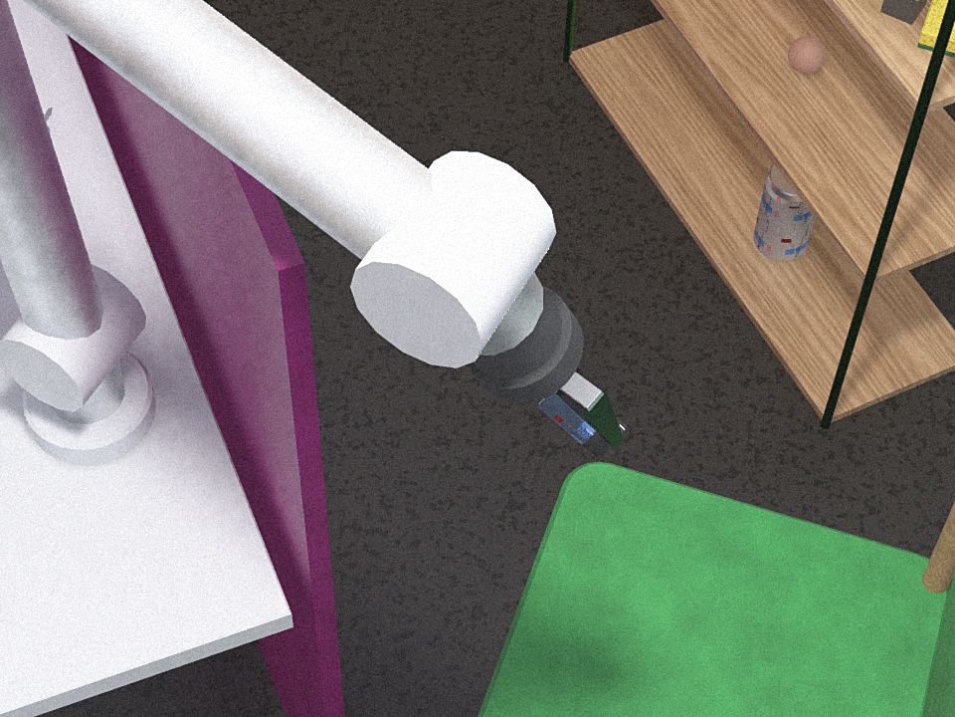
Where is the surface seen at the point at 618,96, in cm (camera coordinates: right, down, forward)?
(21.7, -40.4, 298.7)

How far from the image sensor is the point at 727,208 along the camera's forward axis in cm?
286.3

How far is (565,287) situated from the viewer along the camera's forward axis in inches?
109.89

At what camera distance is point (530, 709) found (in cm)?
191.4

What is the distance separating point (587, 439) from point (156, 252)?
0.860 metres

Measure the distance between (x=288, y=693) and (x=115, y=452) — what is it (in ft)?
1.721

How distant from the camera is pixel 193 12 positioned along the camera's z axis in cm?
126.6

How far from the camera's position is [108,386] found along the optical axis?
5.980ft

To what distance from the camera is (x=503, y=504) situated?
2582 mm

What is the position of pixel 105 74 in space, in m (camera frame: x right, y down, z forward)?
(-0.403, -0.308, 2.101)

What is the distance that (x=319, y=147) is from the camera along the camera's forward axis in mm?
1233

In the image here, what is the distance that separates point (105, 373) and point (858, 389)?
1250 millimetres

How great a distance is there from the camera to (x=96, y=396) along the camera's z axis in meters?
1.819

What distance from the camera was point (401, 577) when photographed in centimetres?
251.6

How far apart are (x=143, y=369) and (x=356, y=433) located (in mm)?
777

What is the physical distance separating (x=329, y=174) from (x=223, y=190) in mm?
282

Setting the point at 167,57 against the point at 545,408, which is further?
the point at 545,408

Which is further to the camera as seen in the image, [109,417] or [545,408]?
[109,417]

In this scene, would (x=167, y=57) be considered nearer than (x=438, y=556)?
Yes

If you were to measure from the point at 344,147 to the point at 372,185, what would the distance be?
32 mm

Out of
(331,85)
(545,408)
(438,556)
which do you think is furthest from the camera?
(331,85)

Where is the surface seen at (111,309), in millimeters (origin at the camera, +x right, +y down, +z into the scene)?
(-334, -45, 1768)

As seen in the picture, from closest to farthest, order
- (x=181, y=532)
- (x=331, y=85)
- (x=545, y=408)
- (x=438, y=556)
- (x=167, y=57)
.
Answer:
1. (x=167, y=57)
2. (x=545, y=408)
3. (x=181, y=532)
4. (x=438, y=556)
5. (x=331, y=85)
